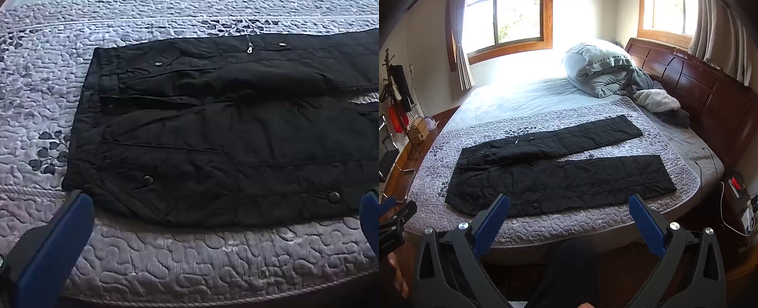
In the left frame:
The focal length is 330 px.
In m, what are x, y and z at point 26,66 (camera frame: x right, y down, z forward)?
(-0.360, -0.174, 0.644)

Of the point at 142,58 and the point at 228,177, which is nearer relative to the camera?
the point at 228,177

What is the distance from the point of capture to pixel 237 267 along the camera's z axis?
410 millimetres

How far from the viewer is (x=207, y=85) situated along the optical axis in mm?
538

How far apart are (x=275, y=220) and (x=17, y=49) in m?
0.67

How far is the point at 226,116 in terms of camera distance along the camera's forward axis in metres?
0.52

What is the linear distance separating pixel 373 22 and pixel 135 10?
62.9 centimetres

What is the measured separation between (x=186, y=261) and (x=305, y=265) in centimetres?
15.5

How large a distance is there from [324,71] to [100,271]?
0.52 m

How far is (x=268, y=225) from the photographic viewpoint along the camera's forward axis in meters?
0.44

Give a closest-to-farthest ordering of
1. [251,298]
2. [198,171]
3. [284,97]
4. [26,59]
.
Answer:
[251,298] → [198,171] → [284,97] → [26,59]

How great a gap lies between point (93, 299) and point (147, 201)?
157 mm

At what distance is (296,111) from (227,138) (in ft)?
0.45

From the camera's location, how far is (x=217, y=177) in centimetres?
46.5

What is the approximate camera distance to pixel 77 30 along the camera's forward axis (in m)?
0.72

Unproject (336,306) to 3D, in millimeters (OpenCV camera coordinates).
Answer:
(195, 225, 401)

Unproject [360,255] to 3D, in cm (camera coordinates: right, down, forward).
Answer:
(22.9, 15.0, 40.0)

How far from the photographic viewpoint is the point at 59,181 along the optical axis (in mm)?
482

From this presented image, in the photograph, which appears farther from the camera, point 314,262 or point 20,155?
point 20,155

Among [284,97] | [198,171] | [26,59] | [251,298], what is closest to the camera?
[251,298]

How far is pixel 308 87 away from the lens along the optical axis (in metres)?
0.55

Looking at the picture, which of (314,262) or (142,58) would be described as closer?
(314,262)

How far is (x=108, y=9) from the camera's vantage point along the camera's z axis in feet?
2.55
